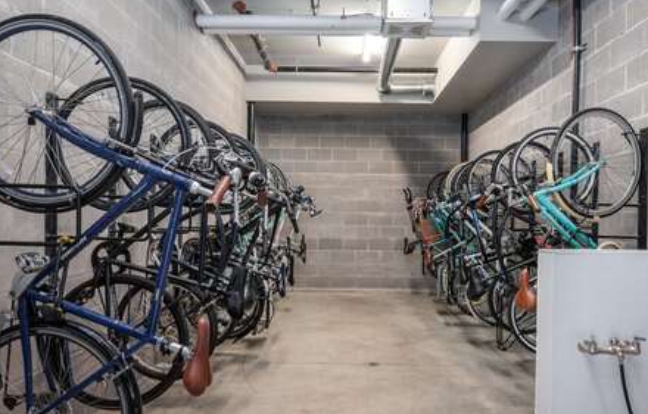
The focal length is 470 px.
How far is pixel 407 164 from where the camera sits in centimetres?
651

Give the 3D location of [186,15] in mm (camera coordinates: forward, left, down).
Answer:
(3710, 1044, -1463)

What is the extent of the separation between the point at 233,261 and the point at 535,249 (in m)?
1.97

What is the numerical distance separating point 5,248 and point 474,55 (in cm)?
364

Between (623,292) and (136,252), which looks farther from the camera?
(136,252)

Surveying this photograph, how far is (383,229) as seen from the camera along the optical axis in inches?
255

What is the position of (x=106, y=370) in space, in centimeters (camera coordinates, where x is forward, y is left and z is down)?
(152, 69, 52)

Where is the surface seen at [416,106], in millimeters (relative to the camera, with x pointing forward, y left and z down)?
(5980, -1188, -1273)

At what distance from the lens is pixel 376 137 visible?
6.56m

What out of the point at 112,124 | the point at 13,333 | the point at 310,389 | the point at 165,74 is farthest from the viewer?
the point at 165,74

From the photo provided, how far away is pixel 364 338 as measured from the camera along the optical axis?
3855 millimetres

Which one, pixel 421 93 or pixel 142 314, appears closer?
pixel 142 314

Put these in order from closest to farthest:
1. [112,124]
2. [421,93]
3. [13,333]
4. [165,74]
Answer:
[13,333], [112,124], [165,74], [421,93]

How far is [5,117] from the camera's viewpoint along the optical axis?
1.81 metres

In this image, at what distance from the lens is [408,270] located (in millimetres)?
6353

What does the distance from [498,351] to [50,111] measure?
124 inches

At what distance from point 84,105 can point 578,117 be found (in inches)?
104

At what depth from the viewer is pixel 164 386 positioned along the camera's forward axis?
1962mm

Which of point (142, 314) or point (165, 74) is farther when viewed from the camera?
point (165, 74)

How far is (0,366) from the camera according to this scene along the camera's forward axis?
5.26ft

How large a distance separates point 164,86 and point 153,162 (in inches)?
70.1

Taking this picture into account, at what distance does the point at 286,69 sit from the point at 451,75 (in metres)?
2.04

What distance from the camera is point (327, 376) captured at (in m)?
2.92
